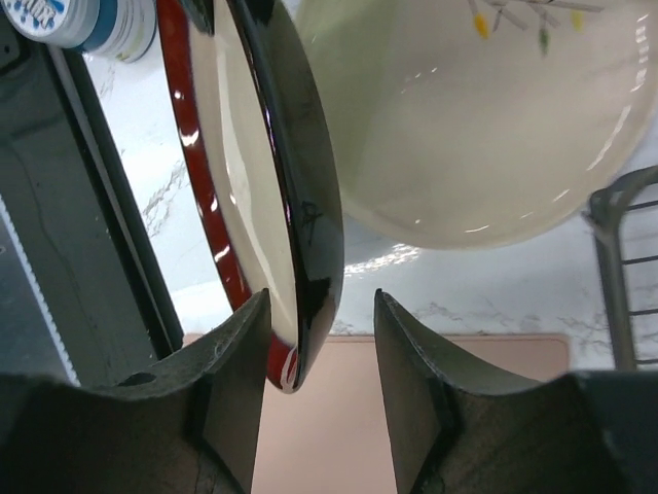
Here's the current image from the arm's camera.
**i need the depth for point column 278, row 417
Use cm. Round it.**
Roughly 34 cm

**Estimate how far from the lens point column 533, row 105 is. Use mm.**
Roughly 232 mm

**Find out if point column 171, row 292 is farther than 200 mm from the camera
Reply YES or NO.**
YES

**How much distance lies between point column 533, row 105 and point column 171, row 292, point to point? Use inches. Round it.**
Roughly 12 in

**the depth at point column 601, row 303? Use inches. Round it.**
Roughly 10 in

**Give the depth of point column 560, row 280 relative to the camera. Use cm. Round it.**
Roughly 25 cm

